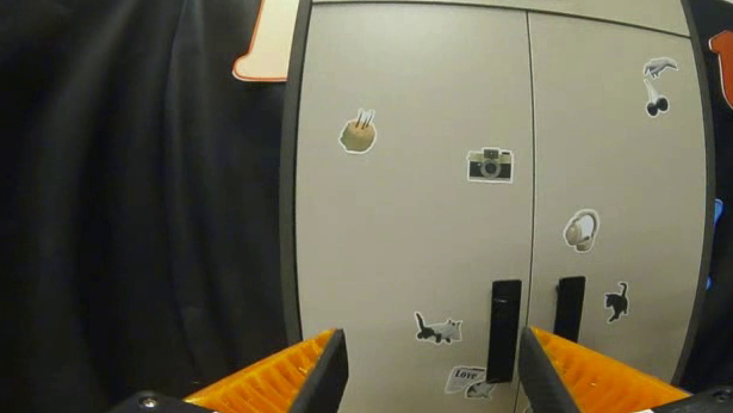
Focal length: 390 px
### Please verify whether the lens is less than 56 cm from the pale shoe cabinet located at (410,229).
A: Yes
B: No
A

### Is the gap between the camera and the spot at pixel (186,363) smaller than 30 cm?
A: Yes
B: No
B

### Camera-to-spot at pixel (459,299) range?
A: 37.5 cm
B: 54.4 cm
A

### Give an estimate of the distance between the spot at pixel (544,223) and the pale shoe cabinet located at (410,229).
A: 4.8 cm
B: 13.8 cm
C: 8.1 cm
B

### How far back from the lens is the spot at pixel (460,357)?
A: 38.6 cm
B: 20.8 cm
C: 71.4 cm
A

### Camera distance of the spot at pixel (600,232)?
A: 18.6 cm
B: 35.6 cm
B

### Which is farther out, the spot at pixel (577,50) or the spot at pixel (234,370)?
A: the spot at pixel (234,370)
B: the spot at pixel (577,50)
A

